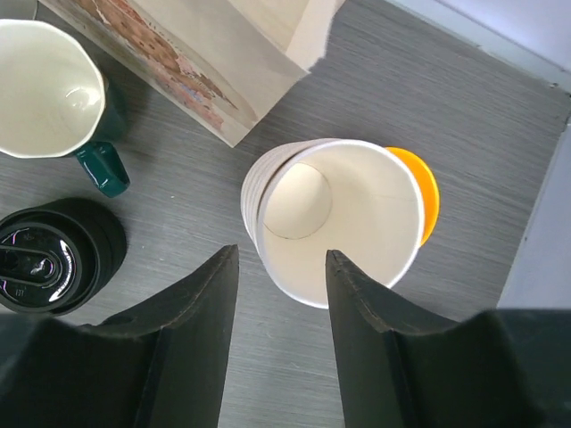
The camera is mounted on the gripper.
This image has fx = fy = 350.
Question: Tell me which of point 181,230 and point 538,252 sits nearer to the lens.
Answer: point 181,230

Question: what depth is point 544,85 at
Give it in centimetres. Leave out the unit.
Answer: 42.7

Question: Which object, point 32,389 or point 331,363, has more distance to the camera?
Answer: point 331,363

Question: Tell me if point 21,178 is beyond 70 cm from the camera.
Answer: no

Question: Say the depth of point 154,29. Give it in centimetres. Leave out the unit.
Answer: 16.8

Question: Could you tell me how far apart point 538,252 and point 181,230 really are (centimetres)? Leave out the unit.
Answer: 45.9

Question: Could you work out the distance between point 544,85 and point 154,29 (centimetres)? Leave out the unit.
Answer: 46.8

